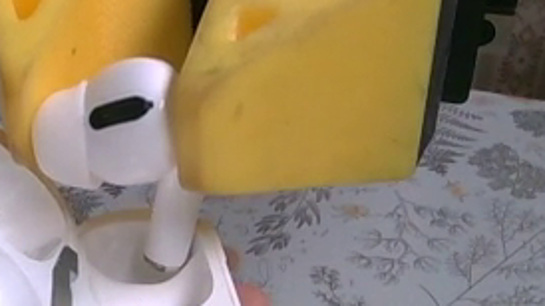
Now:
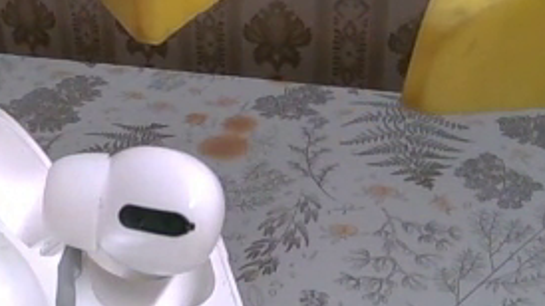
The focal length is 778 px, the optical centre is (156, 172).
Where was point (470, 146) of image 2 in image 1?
[484, 136]
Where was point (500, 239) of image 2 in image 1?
[513, 227]
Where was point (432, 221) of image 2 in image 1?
[445, 207]
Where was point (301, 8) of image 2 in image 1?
out of view
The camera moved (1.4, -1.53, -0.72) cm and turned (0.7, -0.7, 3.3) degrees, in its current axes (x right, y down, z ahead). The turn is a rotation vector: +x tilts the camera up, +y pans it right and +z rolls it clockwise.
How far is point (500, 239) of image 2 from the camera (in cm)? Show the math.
In image 1: (513, 227)
Lens distortion: small
With the camera's turn undone = (513, 227) rotated by (-0.7, 0.7, -3.3) degrees = (528, 216)
Disparity in x = 528 - 500 = 28 px
Pixels from centre = 528 - 156 = 372 px
Depth = (focal length * move right - pixels from centre * move ahead) / disparity = (778 * 1.4 - 372 * (-0.72)) / 28 = (1089.2 - (-267.84)) / 28 = 1357.04 / 28 = 48.5 cm
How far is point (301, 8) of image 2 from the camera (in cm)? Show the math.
In image 1: out of view, so can't triangulate
Depth by eye: about 74.2 cm
